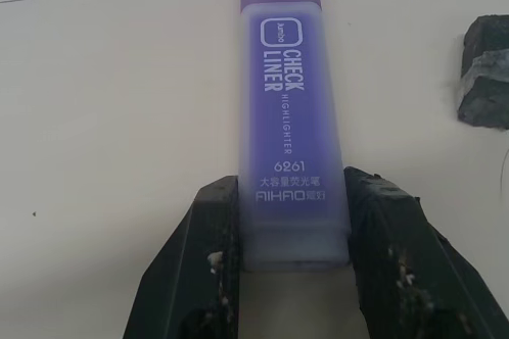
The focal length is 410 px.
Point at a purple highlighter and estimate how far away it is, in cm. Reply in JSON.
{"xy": [287, 122], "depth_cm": 10.1}
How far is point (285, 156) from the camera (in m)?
0.096
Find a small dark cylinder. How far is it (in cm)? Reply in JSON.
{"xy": [495, 84], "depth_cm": 10.9}
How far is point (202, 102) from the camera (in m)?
0.117
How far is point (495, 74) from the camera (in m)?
0.109
